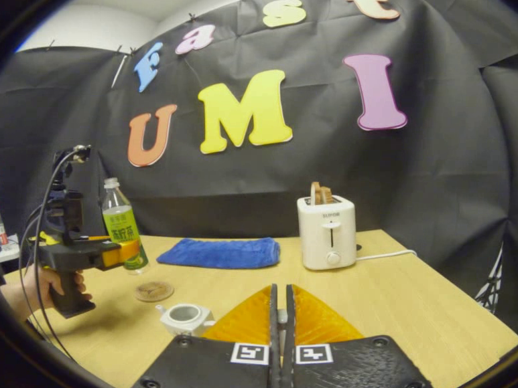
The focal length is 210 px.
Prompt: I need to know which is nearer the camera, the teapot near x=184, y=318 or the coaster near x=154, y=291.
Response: teapot

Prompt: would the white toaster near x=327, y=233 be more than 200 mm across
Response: No

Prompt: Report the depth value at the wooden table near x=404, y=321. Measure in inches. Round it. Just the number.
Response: 9

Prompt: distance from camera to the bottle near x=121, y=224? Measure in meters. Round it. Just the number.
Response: 0.26

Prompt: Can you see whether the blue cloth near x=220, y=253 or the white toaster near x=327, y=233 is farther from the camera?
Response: blue cloth

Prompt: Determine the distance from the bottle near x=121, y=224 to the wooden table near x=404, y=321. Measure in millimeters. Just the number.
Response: 464

